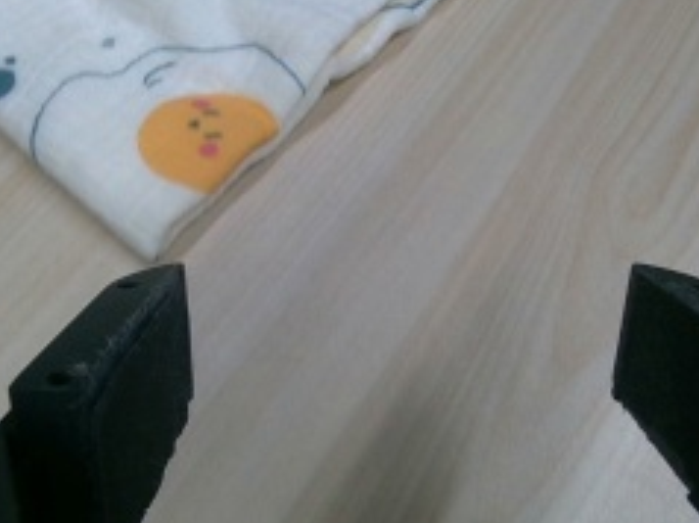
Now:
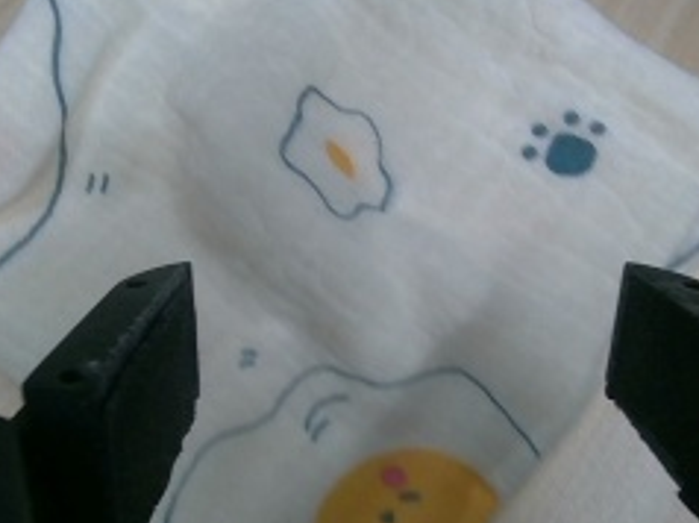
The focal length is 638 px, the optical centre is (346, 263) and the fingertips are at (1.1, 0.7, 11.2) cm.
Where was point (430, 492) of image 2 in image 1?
[226, 111]
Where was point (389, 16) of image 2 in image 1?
out of view
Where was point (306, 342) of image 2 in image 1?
[150, 33]
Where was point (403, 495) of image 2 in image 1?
[206, 111]
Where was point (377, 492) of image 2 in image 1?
[188, 110]
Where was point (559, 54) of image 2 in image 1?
out of view
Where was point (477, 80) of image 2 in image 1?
out of view
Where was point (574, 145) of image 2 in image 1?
out of view
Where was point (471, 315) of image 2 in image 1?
[265, 17]
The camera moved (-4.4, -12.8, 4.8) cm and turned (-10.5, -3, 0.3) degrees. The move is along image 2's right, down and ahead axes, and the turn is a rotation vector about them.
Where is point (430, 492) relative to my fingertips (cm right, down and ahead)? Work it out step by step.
In image 1: (226, 111)
Lens distortion: small
With the camera's turn undone = (226, 111) rotated by (10.5, 3, -0.3) degrees = (253, -17)
Shift in y = -17 - 492 = -509 px
Pixels from centre = -17 - 263 = -280 px
Depth = (focal length * move down - pixels from centre * move ahead) / shift = (638 * (-12.8) - (-280) * 4.8) / (-509) = (-8166.4 - (-1344)) / (-509) = -6822.4 / (-509) = 13.4 cm
Right of the camera = (x - centre x) * depth / focal length = (430 - 346) * 13.4 / 638 = 1.8 cm
Down from the camera = (y - centre y) * depth / focal length = (492 - 263) * 13.4 / 638 = 4.8 cm
Offset = (right, down, depth) - fingertips = (1.8, 4.8, 13.4) - (1.1, 0.7, 11.2) = (0.7, 4.1, 2.2) cm
Would the fingertips close on that exact spot? no
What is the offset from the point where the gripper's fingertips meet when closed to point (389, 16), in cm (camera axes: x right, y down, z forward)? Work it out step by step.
In image 1: out of view, so can't triangulate
Depth by eye: about 16.2 cm
Right of the camera = (x - centre x) * depth / focal length = (389 - 346) * 16.2 / 638 = 1.1 cm
Down from the camera = (y - centre y) * depth / focal length = (16 - 263) * 16.2 / 638 = -6.3 cm
Offset = (right, down, depth) - fingertips = (1.1, -6.3, 16.2) - (1.1, 0.7, 11.2) = (0.0, -7.0, 5.0) cm
Would the fingertips close on that exact spot? no
